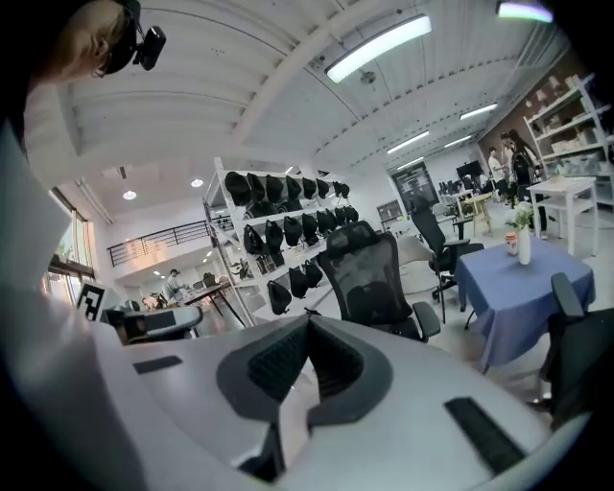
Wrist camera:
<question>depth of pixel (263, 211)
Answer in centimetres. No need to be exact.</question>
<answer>Approx. 127 centimetres.</answer>
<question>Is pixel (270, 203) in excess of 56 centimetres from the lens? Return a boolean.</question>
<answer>True</answer>
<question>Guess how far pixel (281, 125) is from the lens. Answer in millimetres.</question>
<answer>Approx. 1892 millimetres.</answer>
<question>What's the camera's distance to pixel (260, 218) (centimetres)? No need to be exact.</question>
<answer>Approx. 108 centimetres.</answer>
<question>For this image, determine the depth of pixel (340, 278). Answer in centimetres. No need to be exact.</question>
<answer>Approx. 100 centimetres.</answer>
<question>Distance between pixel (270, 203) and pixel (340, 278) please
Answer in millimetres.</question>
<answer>Approx. 961 millimetres.</answer>
